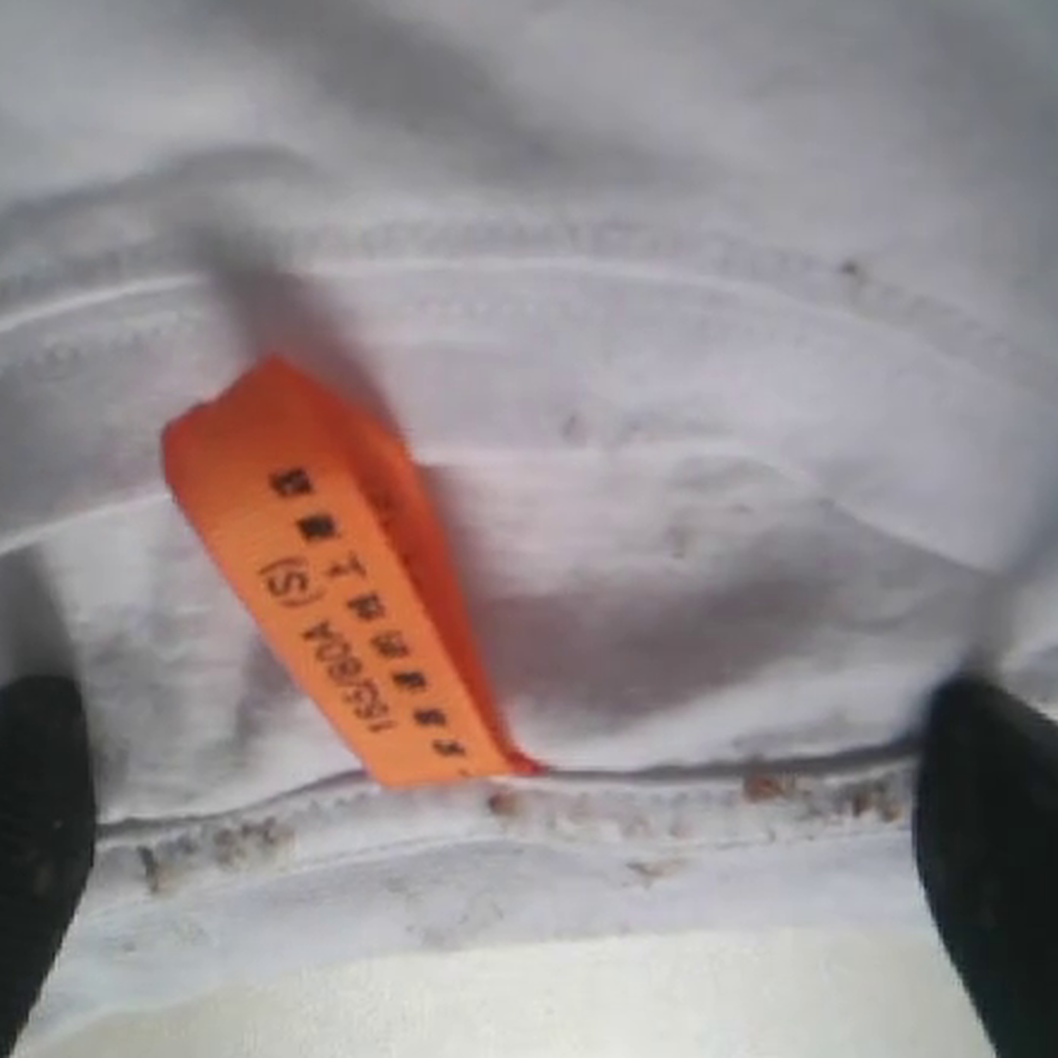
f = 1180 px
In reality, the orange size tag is 1.8 cm wide.
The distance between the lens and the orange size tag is 9.7 cm.
